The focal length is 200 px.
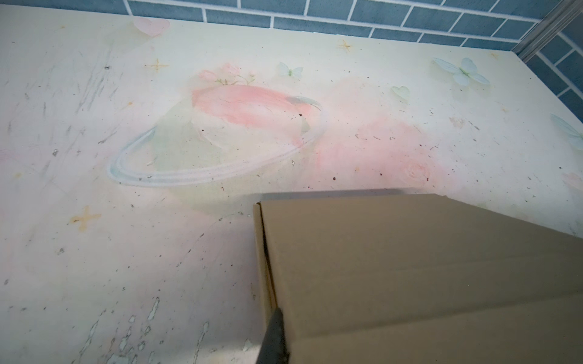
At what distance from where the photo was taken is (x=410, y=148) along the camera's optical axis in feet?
0.99

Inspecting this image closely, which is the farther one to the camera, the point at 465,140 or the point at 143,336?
the point at 465,140

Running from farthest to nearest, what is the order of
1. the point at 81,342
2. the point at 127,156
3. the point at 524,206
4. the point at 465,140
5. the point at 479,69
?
1. the point at 479,69
2. the point at 465,140
3. the point at 524,206
4. the point at 127,156
5. the point at 81,342

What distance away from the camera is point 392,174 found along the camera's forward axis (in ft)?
0.90

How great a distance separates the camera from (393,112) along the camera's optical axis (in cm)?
33.3

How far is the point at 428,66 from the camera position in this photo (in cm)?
41.0

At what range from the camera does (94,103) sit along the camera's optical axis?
0.25 meters

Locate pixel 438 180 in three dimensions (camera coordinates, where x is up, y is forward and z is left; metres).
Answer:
(0.024, 0.284, -0.216)

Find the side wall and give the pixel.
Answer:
(265, 267)

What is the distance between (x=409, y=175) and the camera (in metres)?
0.28

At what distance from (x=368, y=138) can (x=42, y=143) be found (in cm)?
39.1

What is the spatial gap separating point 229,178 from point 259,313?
0.439 feet

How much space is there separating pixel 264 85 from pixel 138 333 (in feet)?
1.03

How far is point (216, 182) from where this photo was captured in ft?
0.76

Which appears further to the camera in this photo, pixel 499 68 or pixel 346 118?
pixel 499 68

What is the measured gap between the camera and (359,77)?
0.36 metres

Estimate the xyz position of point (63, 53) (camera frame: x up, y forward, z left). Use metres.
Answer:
(0.188, 0.281, 0.301)

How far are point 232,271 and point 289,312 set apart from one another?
0.12 meters
